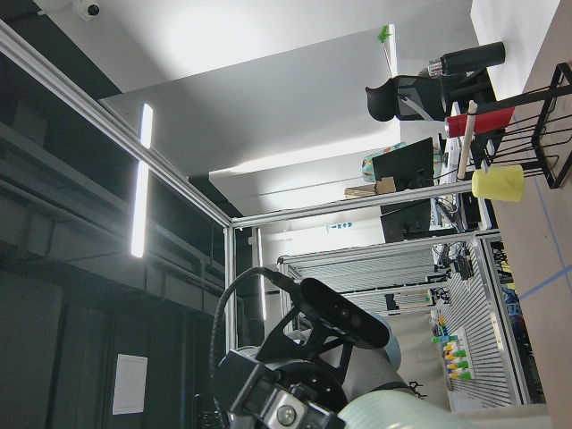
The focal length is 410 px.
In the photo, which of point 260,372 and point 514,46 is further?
point 514,46

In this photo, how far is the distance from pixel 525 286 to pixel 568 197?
44.4 centimetres

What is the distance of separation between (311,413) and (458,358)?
2.884 m

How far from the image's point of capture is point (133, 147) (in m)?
1.024

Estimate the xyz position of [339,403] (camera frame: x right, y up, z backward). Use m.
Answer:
(0.041, -0.149, -0.322)

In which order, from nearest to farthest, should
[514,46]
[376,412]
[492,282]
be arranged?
[376,412] → [514,46] → [492,282]

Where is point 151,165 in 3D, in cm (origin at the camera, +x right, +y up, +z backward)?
(-36.2, 12.7, -110.8)

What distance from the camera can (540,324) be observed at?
42.83 inches

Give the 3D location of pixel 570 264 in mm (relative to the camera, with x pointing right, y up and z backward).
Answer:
(586, -107, -846)

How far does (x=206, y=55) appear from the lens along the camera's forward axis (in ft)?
11.221

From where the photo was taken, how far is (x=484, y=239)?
1892 millimetres

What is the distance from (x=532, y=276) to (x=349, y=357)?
94.5 centimetres

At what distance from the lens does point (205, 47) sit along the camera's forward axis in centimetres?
334.5

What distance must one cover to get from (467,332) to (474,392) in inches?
16.40

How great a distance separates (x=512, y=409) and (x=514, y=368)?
16.1 cm

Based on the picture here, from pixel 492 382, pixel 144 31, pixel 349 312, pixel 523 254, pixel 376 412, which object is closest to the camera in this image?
pixel 376 412

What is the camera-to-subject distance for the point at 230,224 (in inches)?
60.69

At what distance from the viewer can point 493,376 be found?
6.385ft

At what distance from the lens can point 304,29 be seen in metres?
3.228

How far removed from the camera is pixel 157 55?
340.4 centimetres

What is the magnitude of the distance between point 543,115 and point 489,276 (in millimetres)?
1156

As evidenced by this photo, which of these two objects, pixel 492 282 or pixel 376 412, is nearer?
pixel 376 412

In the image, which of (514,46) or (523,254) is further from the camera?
(514,46)
